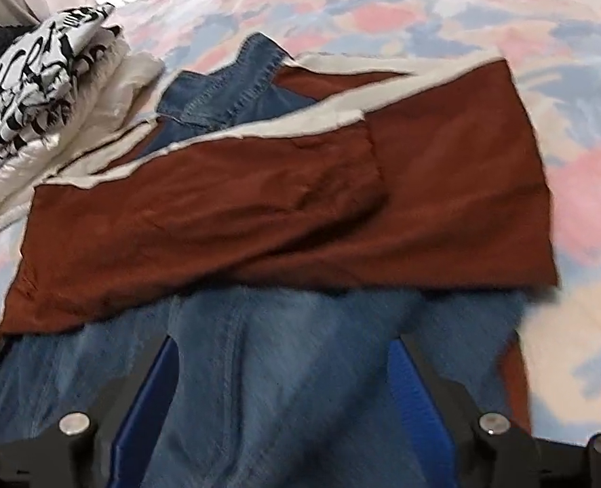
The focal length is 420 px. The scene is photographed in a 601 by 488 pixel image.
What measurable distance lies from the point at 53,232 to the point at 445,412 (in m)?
0.485

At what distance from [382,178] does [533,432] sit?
0.666 feet

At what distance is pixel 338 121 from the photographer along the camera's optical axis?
34.3 cm

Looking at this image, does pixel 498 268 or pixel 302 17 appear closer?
pixel 498 268

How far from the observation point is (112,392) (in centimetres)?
8.3

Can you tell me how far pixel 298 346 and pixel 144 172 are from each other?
25.9 cm

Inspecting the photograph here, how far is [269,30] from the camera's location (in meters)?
0.566

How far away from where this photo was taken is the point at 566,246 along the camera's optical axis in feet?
0.740

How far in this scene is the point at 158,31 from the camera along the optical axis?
75.2 cm

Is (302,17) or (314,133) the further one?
(302,17)

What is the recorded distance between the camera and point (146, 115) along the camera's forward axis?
548 mm

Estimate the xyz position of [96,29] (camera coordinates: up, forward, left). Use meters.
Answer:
(0.299, 0.472, 0.282)

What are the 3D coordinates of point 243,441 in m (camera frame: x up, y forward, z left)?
(-0.113, 0.216, 0.032)

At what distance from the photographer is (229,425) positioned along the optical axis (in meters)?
0.226

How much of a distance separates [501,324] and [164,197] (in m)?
0.283

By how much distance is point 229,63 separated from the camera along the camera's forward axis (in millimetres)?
545

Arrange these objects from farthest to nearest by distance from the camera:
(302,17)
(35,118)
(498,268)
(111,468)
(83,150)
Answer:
(302,17)
(83,150)
(35,118)
(498,268)
(111,468)

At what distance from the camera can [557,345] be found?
19.3 centimetres

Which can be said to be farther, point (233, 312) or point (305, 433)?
point (233, 312)

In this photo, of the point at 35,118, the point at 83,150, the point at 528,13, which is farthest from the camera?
the point at 83,150

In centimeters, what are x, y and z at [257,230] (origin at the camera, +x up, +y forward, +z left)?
(1.0, 29.1, 3.0)

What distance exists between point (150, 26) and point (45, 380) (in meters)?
0.801

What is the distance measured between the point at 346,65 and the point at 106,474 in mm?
436
